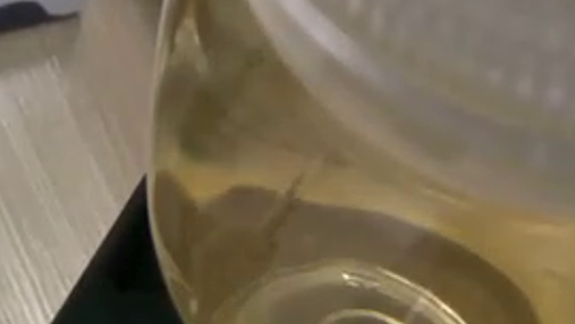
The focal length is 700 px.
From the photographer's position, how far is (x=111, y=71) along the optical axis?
0.459m

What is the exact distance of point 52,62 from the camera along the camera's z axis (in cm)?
43.9

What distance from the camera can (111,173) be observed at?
0.435 m

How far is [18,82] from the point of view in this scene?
424 millimetres

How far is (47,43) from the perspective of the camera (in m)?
0.442
